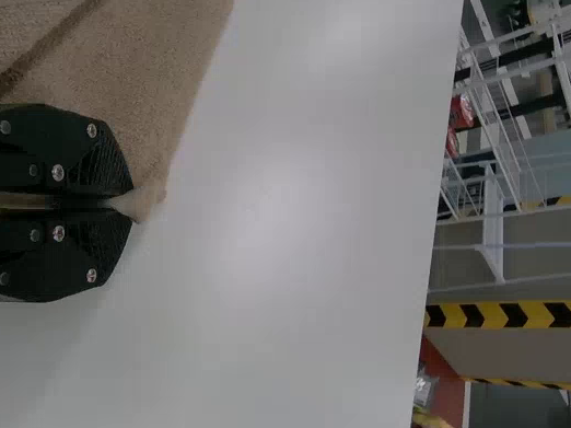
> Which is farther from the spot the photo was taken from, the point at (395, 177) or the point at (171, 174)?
the point at (395, 177)
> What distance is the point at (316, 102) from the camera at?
roughly 15.9 inches
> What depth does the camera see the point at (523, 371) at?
roughly 94.6 inches
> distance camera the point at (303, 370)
roughly 12.6 inches
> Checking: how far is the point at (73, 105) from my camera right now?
roughly 8.2 inches
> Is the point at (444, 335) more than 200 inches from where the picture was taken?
no
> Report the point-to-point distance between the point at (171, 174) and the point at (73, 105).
roughly 2.7 inches
